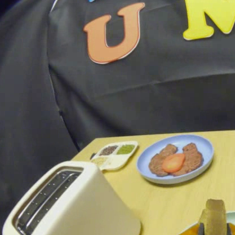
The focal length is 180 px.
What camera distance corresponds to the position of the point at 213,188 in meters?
0.30

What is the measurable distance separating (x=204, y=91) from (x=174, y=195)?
0.46m

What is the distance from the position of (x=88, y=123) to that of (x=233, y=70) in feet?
2.35

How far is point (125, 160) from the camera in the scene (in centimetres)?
53.1

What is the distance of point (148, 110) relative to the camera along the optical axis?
76.1cm

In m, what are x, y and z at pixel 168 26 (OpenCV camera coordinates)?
(0.141, -0.419, 0.627)

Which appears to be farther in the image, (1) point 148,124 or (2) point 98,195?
(1) point 148,124

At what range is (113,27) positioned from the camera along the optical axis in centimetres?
74.9

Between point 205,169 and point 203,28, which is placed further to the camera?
point 203,28

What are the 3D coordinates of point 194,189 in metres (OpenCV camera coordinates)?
(0.151, 0.173, 0.324)

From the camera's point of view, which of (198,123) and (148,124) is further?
(148,124)

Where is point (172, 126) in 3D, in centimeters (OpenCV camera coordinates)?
(22.8, 4.3, 72.7)

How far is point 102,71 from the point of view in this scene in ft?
2.70

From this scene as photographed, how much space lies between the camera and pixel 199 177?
355 millimetres

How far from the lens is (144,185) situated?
41.1 centimetres

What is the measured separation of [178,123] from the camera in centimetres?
70.9

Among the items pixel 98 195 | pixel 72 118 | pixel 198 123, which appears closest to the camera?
pixel 98 195

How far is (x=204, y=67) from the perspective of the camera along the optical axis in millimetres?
592

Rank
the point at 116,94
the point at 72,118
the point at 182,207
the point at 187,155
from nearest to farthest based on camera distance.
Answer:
the point at 182,207
the point at 187,155
the point at 116,94
the point at 72,118

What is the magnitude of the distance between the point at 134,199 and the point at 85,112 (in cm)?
64.1

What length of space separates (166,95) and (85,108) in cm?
42.6

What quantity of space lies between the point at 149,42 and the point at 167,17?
5.57 inches

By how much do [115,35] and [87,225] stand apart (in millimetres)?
792
